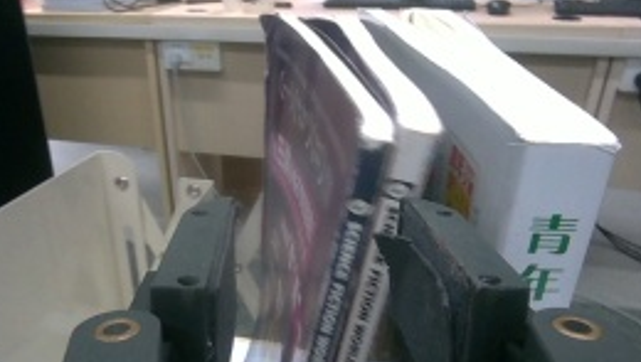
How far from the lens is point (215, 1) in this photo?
169.2 centimetres

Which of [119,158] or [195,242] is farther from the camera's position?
[119,158]

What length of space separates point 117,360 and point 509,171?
0.068 meters

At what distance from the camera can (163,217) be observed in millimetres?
1780

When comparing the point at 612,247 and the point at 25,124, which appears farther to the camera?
the point at 612,247

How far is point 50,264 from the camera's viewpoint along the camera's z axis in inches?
11.73

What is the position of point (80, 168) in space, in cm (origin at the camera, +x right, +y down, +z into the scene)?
(-14.8, -0.8, 31.8)

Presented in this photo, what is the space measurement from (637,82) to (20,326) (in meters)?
1.439

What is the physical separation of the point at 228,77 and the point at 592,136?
1497 mm

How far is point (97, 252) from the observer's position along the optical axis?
344mm

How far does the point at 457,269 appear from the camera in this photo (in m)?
0.078

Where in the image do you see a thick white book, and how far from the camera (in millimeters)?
[516, 190], 91 millimeters

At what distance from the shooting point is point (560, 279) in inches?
3.76

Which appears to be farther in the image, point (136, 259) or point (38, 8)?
point (38, 8)

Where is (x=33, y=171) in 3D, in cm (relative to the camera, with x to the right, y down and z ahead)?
(-75.7, -2.7, 134.5)

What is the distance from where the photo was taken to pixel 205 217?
0.302 feet

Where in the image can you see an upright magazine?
(319,316)

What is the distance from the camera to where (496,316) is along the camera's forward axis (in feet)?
0.241
